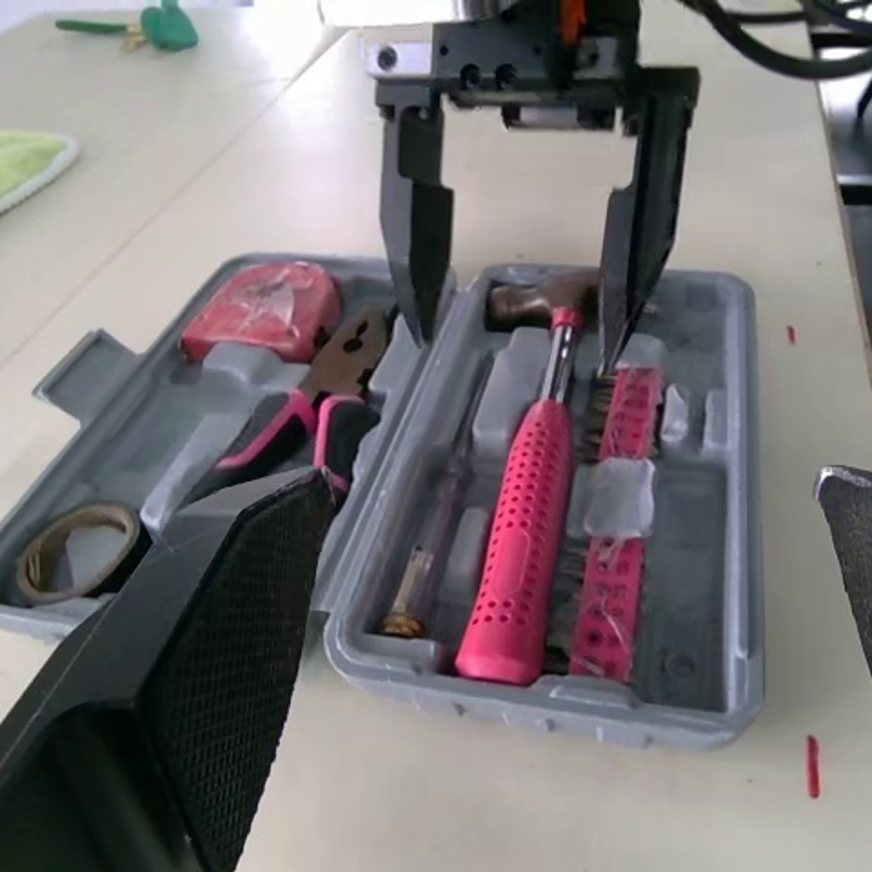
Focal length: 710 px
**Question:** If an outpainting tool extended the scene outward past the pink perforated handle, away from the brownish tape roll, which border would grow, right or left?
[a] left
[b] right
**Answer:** b

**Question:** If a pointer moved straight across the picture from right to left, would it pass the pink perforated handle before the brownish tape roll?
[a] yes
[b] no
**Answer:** a

